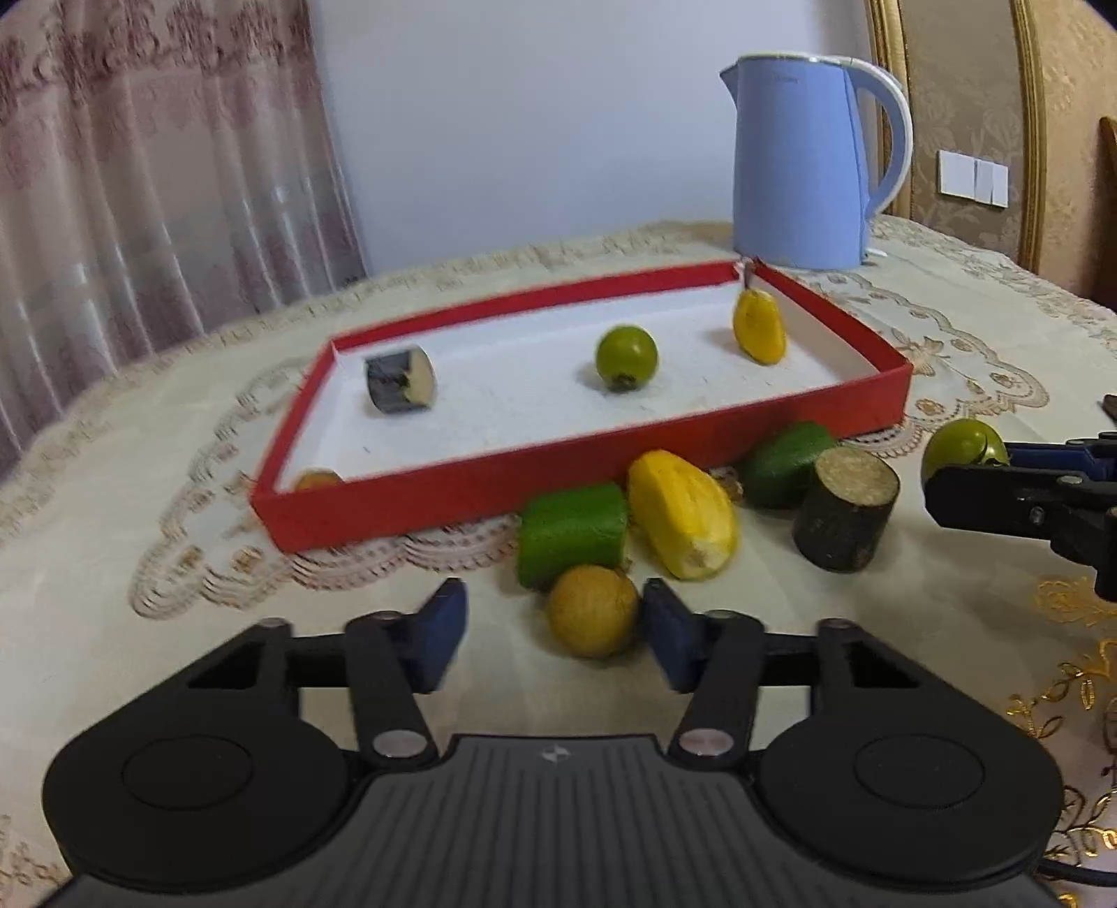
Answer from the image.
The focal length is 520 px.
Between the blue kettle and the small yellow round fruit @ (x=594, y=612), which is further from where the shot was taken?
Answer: The blue kettle
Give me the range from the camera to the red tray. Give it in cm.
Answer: Around 20.2 cm
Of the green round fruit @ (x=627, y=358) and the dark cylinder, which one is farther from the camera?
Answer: The green round fruit
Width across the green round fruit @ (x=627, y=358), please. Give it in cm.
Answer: Around 3.4 cm
